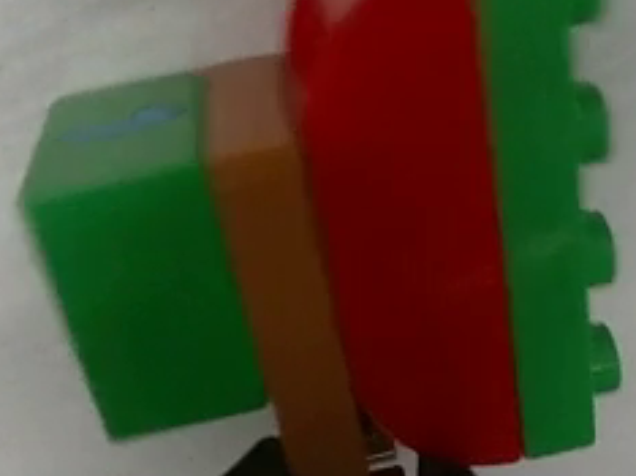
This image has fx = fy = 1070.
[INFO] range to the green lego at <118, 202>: 11 centimeters
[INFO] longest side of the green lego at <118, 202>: 4 centimeters
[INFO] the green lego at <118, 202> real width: 2 centimeters
